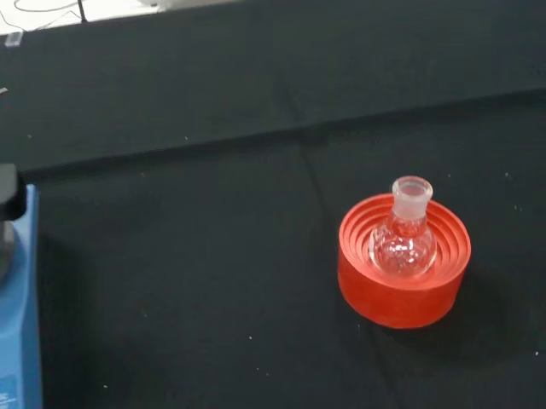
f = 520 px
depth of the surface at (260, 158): 530 millimetres.
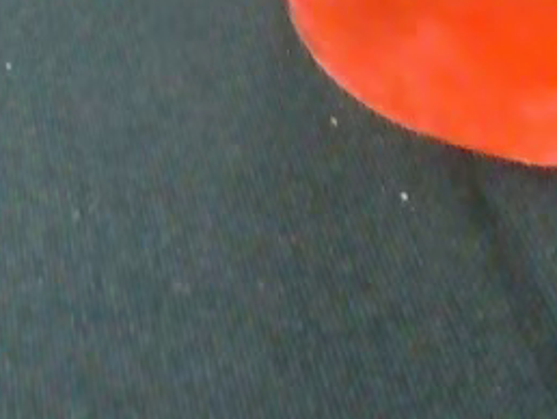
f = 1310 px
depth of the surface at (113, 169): 163 millimetres.
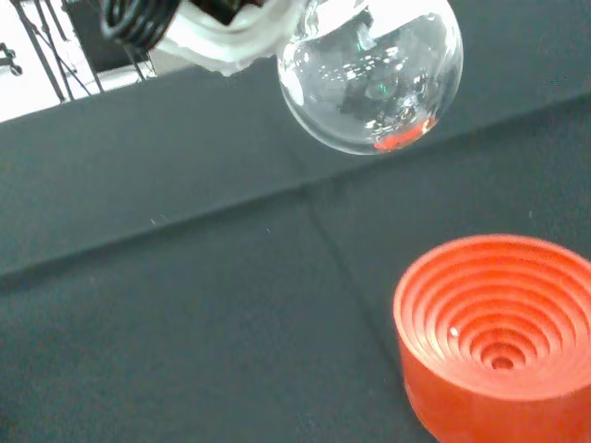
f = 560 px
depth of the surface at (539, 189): 383 millimetres.
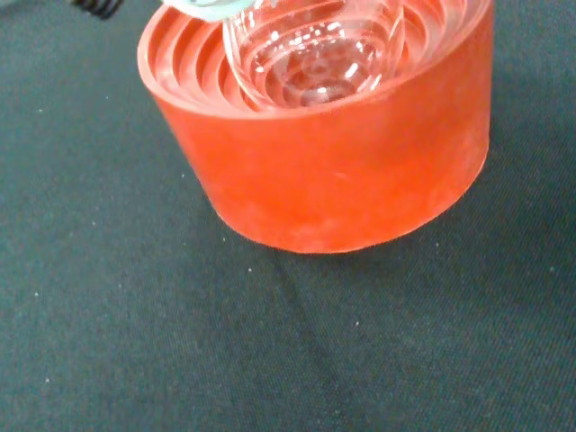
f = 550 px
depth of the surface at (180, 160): 195 millimetres.
